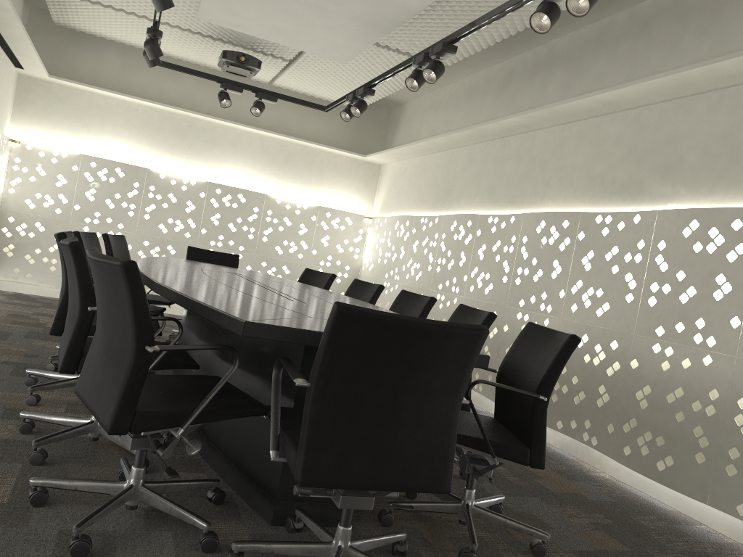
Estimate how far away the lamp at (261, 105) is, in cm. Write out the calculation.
Opposite edges: (251, 113), (277, 95)
Actual size: about 25.5 cm
Size in pixels = sqrt((277 - 251)^2 + (113 - 95)^2) = 32 px
Focal length: about 640 px
Distance = focal length * actual size / size in pixels = 640 * 25.5 / 32 = 510.0 cm
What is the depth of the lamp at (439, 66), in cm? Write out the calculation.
Opposite edges: (450, 42), (426, 81)
Actual size: about 24.2 cm
Size in pixels = sqrt((450 - 426)^2 + (81 - 42)^2) = 46 px
Distance = focal length * actual size / size in pixels = 640 * 24.2 / 46 = 336.7 cm
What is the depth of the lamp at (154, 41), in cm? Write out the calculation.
Opposite edges: (154, 25), (154, 62)
Actual size: about 23.1 cm
Size in pixels = 62 - 25 = 37 px
Distance = focal length * actual size / size in pixels = 640 * 23.1 / 37 = 399.6 cm
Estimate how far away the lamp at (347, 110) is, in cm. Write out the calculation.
Opposite edges: (353, 92), (343, 120)
Actual size: about 21.8 cm
Size in pixels = sqrt((353 - 343)^2 + (120 - 92)^2) = 30 px
Distance = focal length * actual size / size in pixels = 640 * 21.8 / 30 = 465.1 cm
